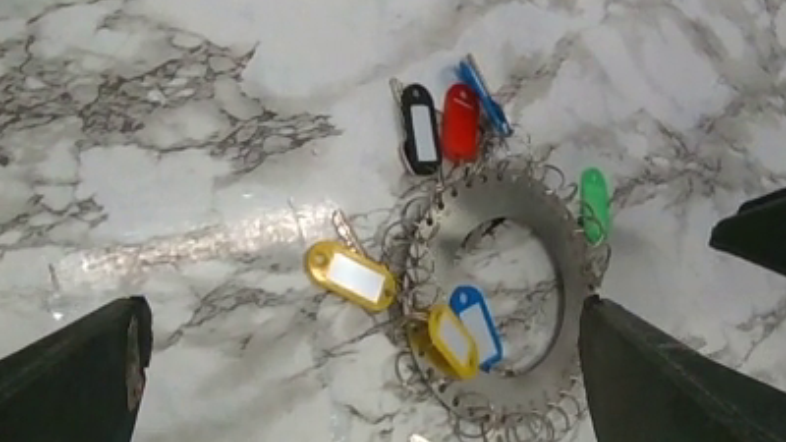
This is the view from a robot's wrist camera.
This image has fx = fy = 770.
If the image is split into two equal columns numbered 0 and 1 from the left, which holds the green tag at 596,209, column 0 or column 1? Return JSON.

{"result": "column 1"}

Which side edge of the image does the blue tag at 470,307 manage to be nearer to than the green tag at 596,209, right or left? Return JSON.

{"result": "left"}

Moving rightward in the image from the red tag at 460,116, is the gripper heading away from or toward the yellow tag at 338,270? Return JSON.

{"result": "away from"}

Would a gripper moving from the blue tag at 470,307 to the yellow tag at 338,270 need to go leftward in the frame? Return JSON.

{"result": "yes"}

